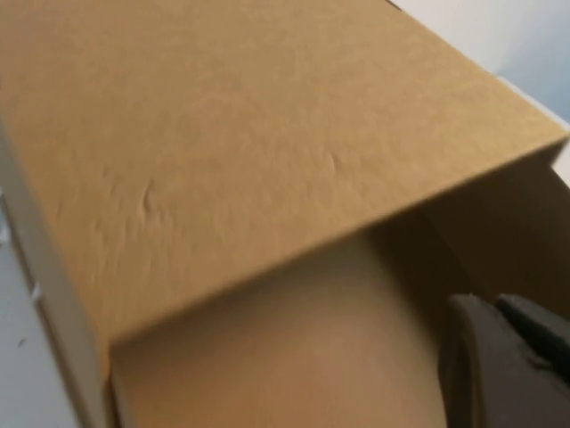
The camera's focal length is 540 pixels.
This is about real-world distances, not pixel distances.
Can you measure point (450, 408) to point (549, 382)? Answer: 0.029 meters.
Could you work out the distance between point (495, 27) and point (519, 372)? Answer: 0.753 meters.
Who is nearer to the camera, point (450, 408) or point (479, 406)? Answer: Point (479, 406).
What's the camera depth reading for point (20, 411)? Answer: 0.313 meters.
